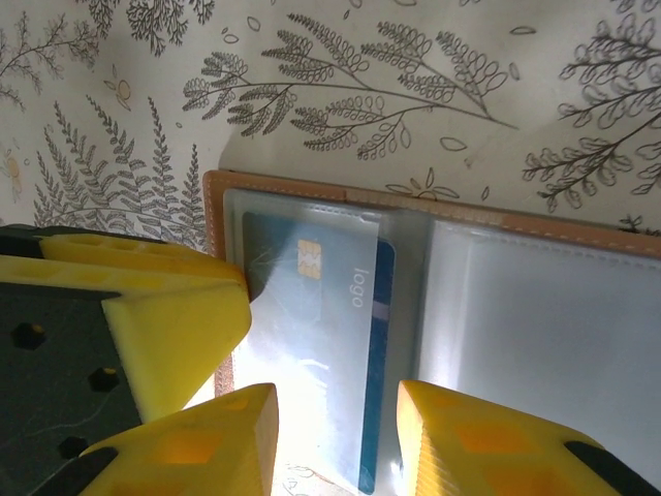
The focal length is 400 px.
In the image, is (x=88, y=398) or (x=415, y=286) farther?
(x=415, y=286)

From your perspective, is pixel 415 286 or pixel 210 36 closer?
pixel 415 286

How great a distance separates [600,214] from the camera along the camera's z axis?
87 mm

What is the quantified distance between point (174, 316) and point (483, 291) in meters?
0.075

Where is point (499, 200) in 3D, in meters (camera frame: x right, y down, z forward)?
(0.040, -0.011, 0.097)

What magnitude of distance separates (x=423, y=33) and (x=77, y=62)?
154 mm

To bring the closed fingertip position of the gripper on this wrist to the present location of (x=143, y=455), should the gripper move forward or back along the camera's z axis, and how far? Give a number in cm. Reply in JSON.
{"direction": "back", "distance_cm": 3.2}

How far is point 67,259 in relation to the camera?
0.124m

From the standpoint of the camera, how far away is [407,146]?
10.6 centimetres

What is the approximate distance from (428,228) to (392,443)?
6.7 centimetres

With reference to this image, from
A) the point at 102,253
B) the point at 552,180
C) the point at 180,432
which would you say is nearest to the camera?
the point at 180,432

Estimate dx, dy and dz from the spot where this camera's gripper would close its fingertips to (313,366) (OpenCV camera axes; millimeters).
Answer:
(-8, 3, 36)

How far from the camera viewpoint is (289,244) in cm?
12.1

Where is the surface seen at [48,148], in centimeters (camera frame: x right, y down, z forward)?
(-14.6, -5.1, 20.4)

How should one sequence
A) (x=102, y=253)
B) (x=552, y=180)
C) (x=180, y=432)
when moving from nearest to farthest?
(x=180, y=432) < (x=552, y=180) < (x=102, y=253)

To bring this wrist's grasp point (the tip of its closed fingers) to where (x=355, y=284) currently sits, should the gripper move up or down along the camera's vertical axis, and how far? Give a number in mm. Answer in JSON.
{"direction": "up", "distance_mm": 25}

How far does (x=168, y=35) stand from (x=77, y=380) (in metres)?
0.116

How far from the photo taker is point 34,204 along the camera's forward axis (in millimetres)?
230

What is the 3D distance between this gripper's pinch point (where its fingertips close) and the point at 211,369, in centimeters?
3.5

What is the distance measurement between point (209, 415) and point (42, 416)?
41 mm

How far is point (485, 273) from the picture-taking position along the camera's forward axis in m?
0.098

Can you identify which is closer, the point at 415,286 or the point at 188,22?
the point at 415,286

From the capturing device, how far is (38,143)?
0.208 meters

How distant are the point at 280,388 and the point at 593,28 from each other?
13.3cm

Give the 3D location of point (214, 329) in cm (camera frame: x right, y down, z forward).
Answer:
(-3.1, 2.1, 10.5)

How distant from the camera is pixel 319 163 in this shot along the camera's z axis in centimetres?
12.1

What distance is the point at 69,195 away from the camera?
0.676 feet
